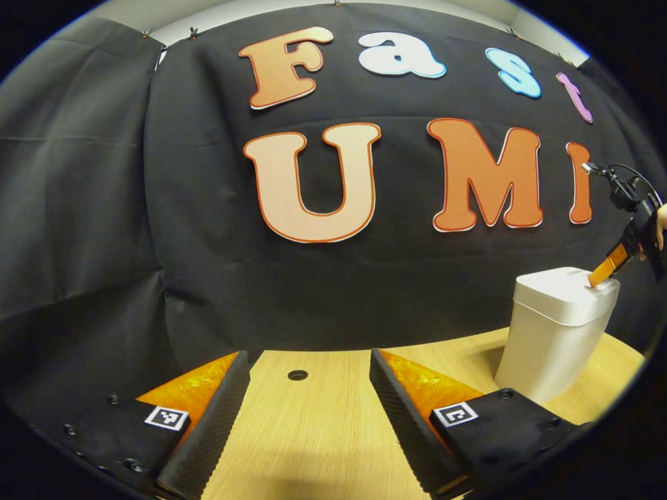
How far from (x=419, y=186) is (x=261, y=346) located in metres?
0.70

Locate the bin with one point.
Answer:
(553,342)

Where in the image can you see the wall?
[69,219]

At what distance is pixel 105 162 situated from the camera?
31.9 cm

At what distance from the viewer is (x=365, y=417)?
1.439 ft

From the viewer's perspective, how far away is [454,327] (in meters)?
0.64

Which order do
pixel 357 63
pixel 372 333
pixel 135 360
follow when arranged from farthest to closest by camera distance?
1. pixel 372 333
2. pixel 357 63
3. pixel 135 360

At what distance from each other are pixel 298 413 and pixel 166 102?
0.98 meters

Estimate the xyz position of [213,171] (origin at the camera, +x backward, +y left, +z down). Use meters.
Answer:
(-0.554, 0.307, -0.233)

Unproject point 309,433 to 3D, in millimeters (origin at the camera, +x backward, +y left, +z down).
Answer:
(-394, 37, 454)

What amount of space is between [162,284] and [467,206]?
77.2cm

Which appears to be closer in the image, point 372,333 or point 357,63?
point 357,63

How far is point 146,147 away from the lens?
1.412ft

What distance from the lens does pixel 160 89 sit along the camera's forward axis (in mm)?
414

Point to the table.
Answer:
[315,434]

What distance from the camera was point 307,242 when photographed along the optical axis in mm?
602

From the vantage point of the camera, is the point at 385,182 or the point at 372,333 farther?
the point at 372,333

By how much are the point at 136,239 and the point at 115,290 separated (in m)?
0.15

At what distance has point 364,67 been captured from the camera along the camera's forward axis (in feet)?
1.52

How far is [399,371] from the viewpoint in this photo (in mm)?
112
